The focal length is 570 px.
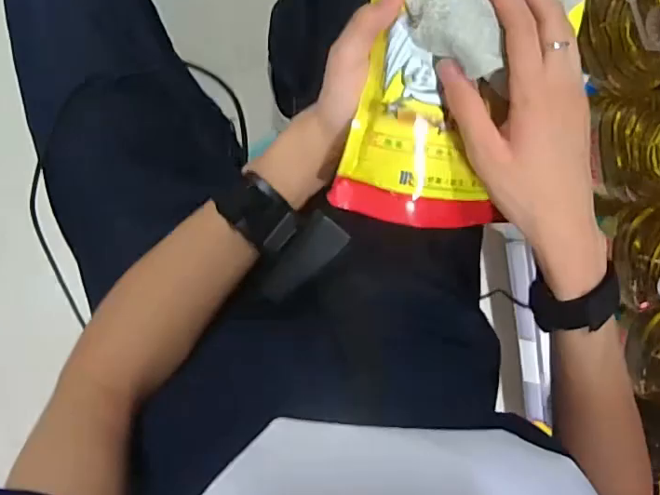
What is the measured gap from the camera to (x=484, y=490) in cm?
26.3

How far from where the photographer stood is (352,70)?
0.339 m

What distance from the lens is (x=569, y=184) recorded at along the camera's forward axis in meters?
0.307

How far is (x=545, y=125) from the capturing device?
0.976ft

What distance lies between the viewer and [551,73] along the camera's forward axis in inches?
11.67

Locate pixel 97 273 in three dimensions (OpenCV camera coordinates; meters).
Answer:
(-0.192, 0.024, 0.447)

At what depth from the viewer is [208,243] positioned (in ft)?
1.219

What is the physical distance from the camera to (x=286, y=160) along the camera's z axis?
376 mm

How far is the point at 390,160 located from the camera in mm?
349

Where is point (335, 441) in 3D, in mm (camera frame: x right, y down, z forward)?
(2, 102, 290)

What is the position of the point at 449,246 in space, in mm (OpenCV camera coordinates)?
(100, 0, 471)

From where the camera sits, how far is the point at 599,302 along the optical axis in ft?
1.043
